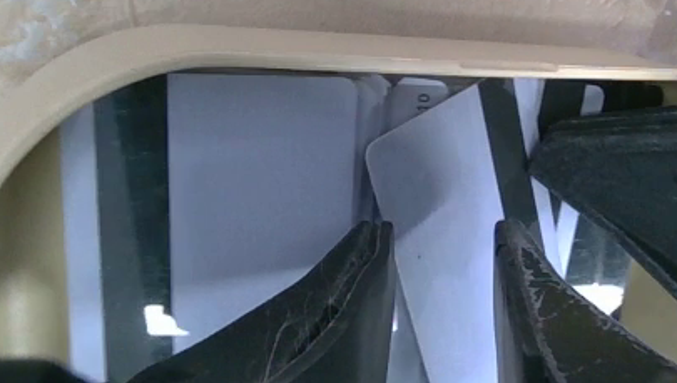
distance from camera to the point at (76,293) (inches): 5.8
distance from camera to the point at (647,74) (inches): 6.1
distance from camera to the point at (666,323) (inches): 8.2
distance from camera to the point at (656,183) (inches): 6.3
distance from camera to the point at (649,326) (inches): 8.4
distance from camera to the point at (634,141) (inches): 6.2
